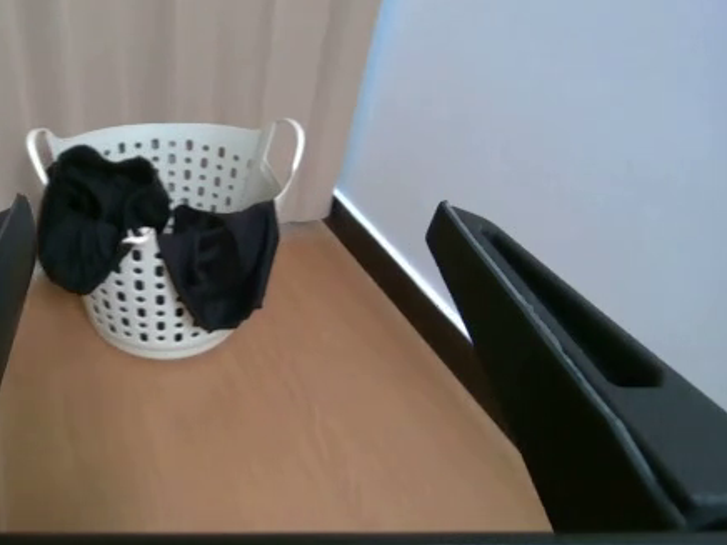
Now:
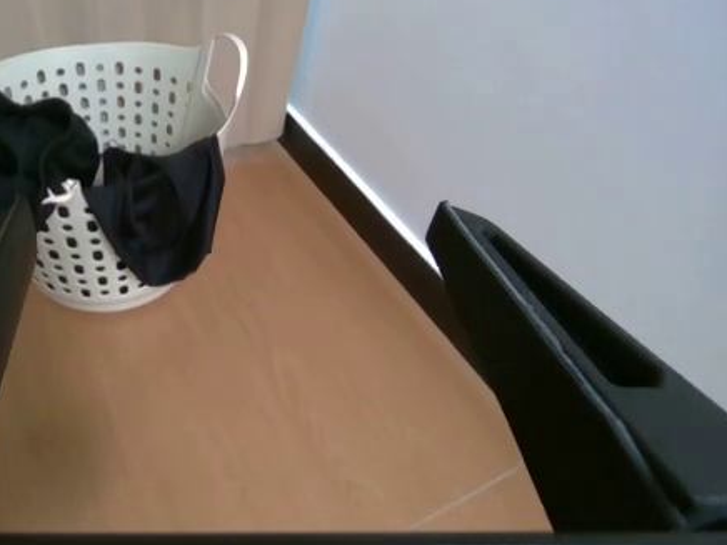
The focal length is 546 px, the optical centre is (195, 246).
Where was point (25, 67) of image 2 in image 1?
[110, 138]
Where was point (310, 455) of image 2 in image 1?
[346, 509]
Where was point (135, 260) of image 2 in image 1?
[195, 305]
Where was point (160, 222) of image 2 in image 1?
[220, 271]
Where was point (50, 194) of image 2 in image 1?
[129, 234]
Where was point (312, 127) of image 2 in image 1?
[356, 209]
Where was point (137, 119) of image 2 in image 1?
[200, 191]
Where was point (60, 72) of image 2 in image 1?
[138, 145]
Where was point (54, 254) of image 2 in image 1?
[121, 296]
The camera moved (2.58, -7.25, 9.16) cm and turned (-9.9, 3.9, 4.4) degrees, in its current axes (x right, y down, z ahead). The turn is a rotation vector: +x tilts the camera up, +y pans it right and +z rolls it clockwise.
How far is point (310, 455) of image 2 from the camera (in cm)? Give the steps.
Match in image 1: (346, 509)
Lens distortion: small
With the camera's turn undone = (346, 509) rotated by (9.9, -3.9, -4.4) degrees = (313, 388)
Shift in y = 388 − 455 = -67 px
Pixels from centre = 388 − 246 = 142 px
Depth = (focal length × move down − pixels from centre × move ahead) ÷ shift = (546 × (-7.25) − 142 × 9.16) ÷ (-67) = (-3958.5 − 1300.72) ÷ (-67) = -5259.22 ÷ (-67) = 78.5 cm
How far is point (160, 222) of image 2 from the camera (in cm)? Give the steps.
Match in image 1: (220, 271)
Lens distortion: small
With the camera's turn undone = (220, 271) rotated by (9.9, -3.9, -4.4) degrees = (181, 176)
Shift in y = 176 − 222 = -46 px
Pixels from centre = 176 − 246 = -70 px
Depth = (focal length × move down − pixels from centre × move ahead) ÷ shift = (546 × (-7.25) − (-70) × 9.16) ÷ (-46) = (-3958.5 − (-641.2)) ÷ (-46) = -3317.3 ÷ (-46) = 72.1 cm
